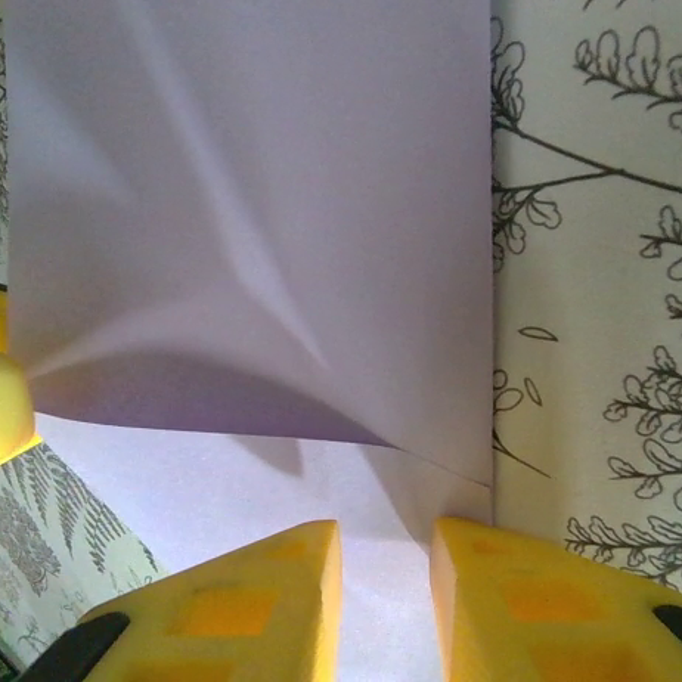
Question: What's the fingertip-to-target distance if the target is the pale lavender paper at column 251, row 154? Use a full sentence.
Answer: The pale lavender paper at column 251, row 154 sits 0.065 metres from the gripper's fingertips.

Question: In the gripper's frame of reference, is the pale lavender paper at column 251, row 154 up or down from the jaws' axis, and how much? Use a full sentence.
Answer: For the arm to point straight at the pale lavender paper at column 251, row 154, its up/down shift in the gripper's frame is 0.059 metres up.

